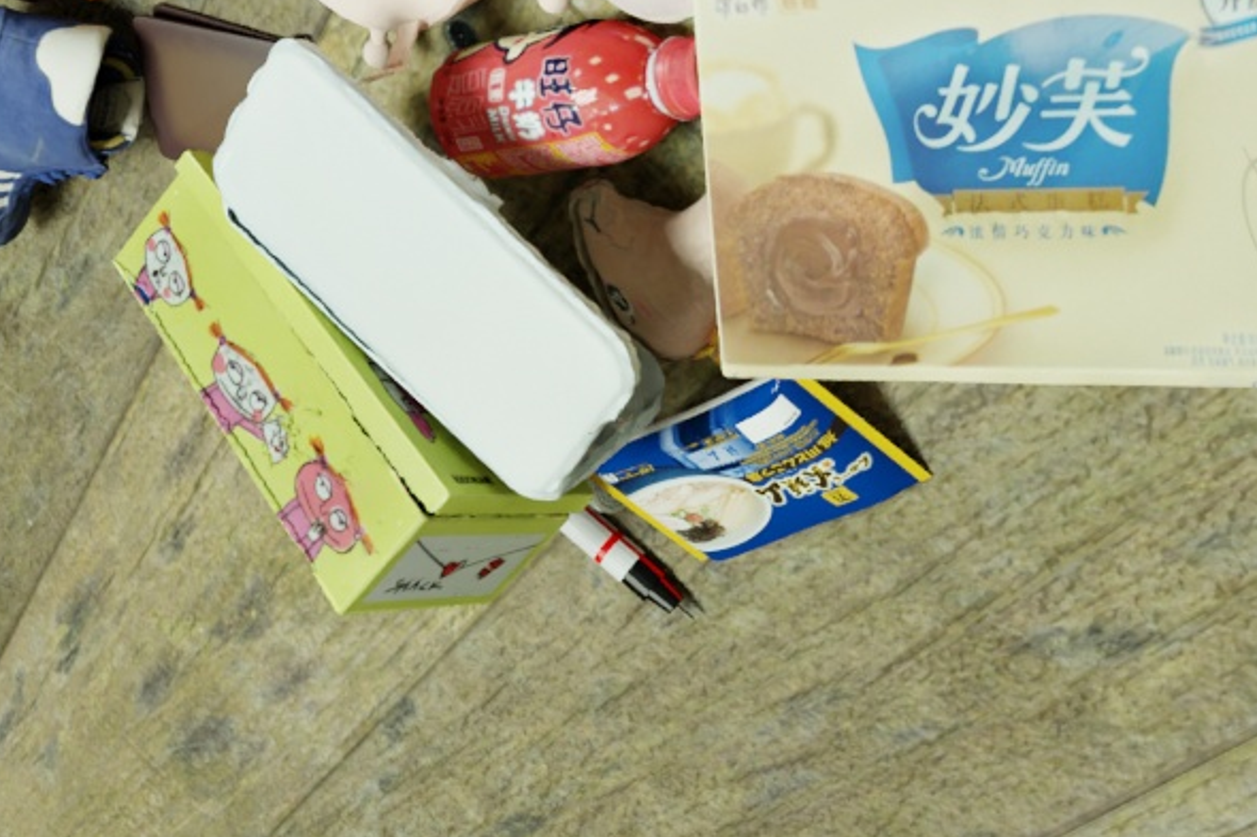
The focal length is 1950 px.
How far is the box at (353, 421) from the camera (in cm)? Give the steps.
Edge pixels: (119, 251), (502, 592)
Actual size: about 23.6 cm
Size in pixels = sqrt((502 - 119)^2 + (592 - 251)^2) = 513 px
Distance from the camera = focal length * actual size / size in pixels = 1950 * 23.6 / 513 = 89.7 cm
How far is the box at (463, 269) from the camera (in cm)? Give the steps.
Edge pixels: (247, 88), (612, 453)
Actual size: about 21.9 cm
Size in pixels = sqrt((612 - 247)^2 + (453 - 88)^2) = 516 px
Distance from the camera = focal length * actual size / size in pixels = 1950 * 21.9 / 516 = 82.8 cm
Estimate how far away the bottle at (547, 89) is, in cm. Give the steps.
Edge pixels: (431, 126), (697, 73)
Actual size: about 11.2 cm
Size in pixels = sqrt((697 - 431)^2 + (126 - 73)^2) = 271 px
Distance from the camera = focal length * actual size / size in pixels = 1950 * 11.2 / 271 = 80.6 cm
